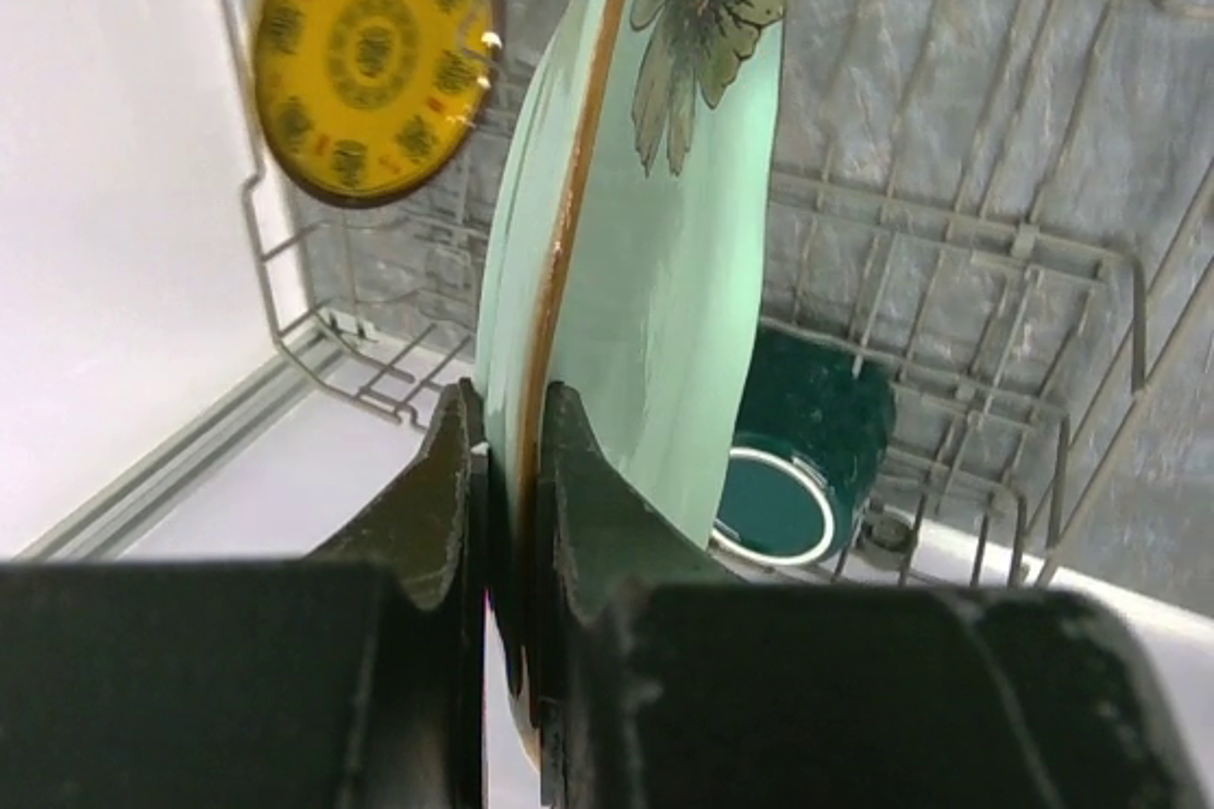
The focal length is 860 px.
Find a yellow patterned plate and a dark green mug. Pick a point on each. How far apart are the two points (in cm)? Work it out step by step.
Yellow patterned plate: pixel (378, 11), depth ≈ 40.0 cm
Dark green mug: pixel (814, 424), depth ≈ 38.8 cm
Difference across the image ≈ 27.7 cm
Depth difference = 40.0 - 38.8 = 1.2 cm
Distance = √(difference across the image² + depth difference²) = √(27.7² + 1.2²) = 27.7 cm
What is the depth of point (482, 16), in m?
0.438
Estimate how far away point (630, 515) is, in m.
0.089
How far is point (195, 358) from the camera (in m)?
0.619
